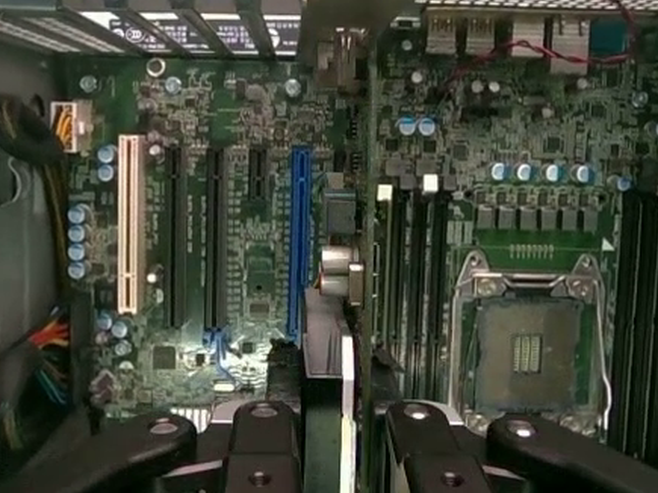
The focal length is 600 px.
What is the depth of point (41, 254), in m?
0.282
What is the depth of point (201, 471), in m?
0.095
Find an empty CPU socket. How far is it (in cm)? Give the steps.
Location: (528, 339)
Endpoints: (480, 353), (578, 355)
Size in pixels = sqrt((578 - 480)^2 + (355 - 353)^2) = 98 px
Physical size: about 5.0 cm
Depth = focal length * physical size / size in pixels = 600 * 5.0 / 98 = 30.6 cm
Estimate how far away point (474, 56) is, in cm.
28.5
